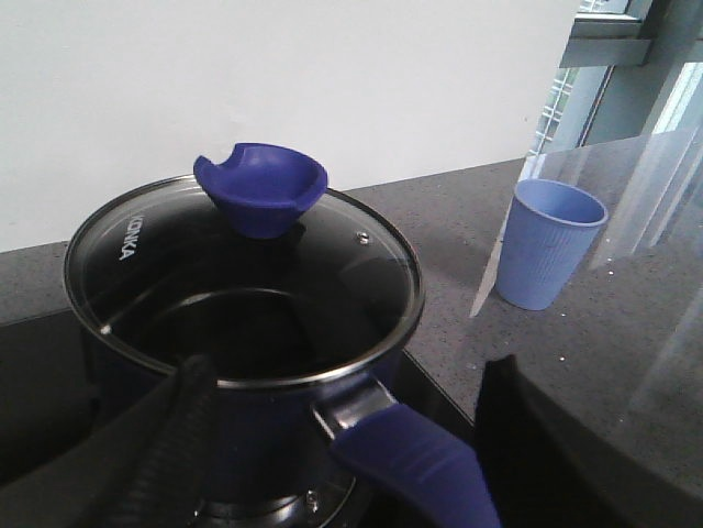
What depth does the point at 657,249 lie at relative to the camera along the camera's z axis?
0.666 m

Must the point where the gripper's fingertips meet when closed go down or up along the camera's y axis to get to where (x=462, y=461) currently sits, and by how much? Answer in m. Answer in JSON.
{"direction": "down", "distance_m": 0.041}

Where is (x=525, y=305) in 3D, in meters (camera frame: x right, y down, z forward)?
(0.164, 0.059, 0.513)

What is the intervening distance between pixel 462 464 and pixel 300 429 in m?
0.072

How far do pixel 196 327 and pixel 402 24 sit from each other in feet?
1.494

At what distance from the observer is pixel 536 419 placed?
94 millimetres

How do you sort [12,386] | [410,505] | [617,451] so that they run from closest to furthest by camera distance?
[617,451] < [410,505] < [12,386]

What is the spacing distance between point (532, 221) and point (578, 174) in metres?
0.399

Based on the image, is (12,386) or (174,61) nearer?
(12,386)

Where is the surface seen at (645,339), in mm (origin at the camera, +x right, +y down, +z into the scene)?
(273, 90, 510)

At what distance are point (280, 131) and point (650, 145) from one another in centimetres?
73.3

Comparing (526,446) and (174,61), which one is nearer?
(526,446)

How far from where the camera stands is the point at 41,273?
44.8 cm

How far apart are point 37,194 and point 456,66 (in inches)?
18.35

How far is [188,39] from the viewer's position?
1.499ft

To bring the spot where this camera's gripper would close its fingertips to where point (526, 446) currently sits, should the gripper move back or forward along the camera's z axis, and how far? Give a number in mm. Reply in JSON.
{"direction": "back", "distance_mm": 20}

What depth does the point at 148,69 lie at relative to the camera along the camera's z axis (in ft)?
1.479

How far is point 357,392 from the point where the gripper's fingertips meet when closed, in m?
0.113

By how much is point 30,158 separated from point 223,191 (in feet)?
0.947

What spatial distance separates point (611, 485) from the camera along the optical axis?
0.247ft

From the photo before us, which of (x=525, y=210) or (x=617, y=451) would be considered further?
(x=525, y=210)

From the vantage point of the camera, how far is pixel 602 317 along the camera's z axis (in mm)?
528

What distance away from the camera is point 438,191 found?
69.0 cm

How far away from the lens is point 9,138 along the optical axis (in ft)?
1.375

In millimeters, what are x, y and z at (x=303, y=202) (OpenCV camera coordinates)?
(-21, -17, 234)

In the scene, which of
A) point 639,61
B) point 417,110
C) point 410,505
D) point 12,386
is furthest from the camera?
point 639,61

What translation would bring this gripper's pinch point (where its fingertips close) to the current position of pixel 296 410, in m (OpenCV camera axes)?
(-0.022, 0.034, 0.100)
